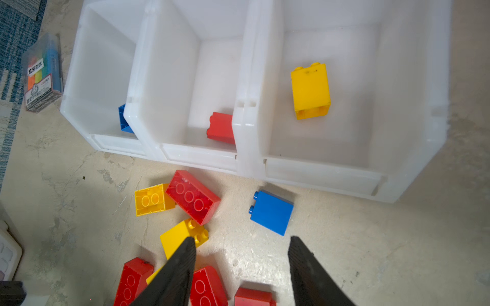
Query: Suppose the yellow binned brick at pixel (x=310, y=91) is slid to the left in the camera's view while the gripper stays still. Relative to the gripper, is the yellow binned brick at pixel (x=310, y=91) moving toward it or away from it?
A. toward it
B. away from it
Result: A. toward it
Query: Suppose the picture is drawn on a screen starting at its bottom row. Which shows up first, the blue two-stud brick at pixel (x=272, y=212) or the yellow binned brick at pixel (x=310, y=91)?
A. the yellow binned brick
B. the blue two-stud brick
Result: B. the blue two-stud brick
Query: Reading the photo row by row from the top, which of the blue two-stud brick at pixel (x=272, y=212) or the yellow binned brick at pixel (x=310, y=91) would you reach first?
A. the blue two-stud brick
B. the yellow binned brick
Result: B. the yellow binned brick
